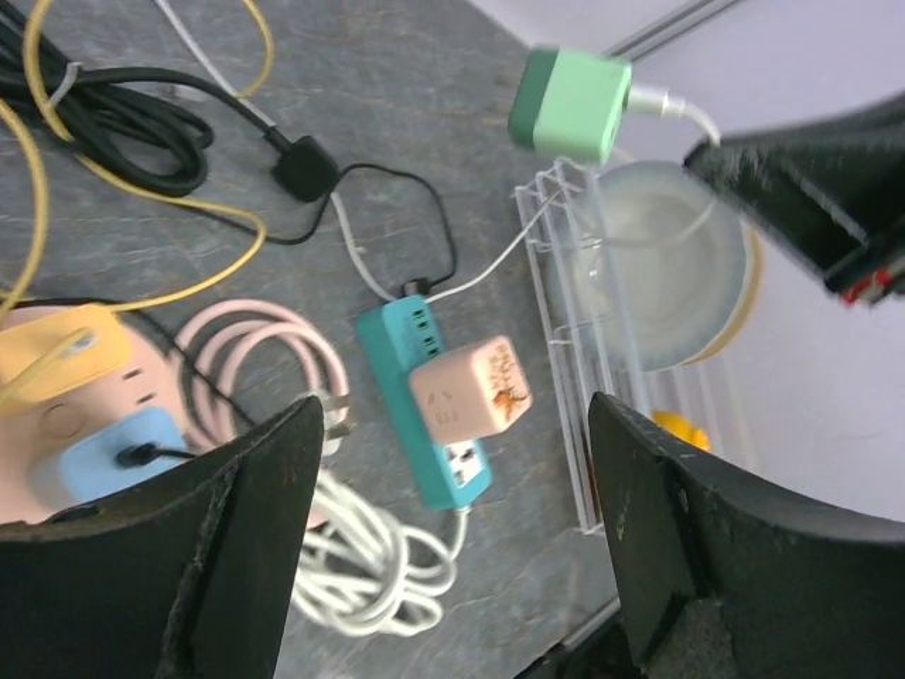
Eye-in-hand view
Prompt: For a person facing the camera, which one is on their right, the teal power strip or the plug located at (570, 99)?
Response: the teal power strip

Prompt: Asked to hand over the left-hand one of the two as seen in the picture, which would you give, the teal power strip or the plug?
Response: the teal power strip

